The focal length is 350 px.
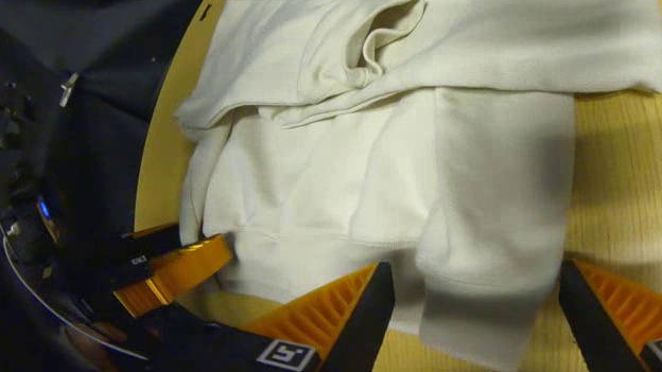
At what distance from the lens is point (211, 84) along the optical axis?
1.322 ft

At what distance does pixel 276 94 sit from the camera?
0.810 feet

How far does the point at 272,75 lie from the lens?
256 millimetres

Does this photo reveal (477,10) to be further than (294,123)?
No

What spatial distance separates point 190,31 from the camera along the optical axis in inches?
25.80

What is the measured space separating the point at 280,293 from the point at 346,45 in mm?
202

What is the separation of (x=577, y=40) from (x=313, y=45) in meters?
0.171

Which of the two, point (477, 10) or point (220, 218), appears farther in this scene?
point (220, 218)

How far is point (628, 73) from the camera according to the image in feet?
0.328

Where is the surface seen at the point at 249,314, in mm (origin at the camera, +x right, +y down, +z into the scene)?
(-84, 130, 286)

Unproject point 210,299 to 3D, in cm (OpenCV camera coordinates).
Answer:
(-14.3, 14.1, 34.1)

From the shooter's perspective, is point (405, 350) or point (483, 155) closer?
point (483, 155)

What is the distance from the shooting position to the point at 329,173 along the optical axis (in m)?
0.229

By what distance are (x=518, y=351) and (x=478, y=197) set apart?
8.8cm

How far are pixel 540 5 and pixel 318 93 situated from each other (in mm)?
152

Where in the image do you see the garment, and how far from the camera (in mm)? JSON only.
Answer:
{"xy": [424, 83], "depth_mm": 170}

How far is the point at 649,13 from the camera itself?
0.086 m

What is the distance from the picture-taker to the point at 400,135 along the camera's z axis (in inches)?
7.09
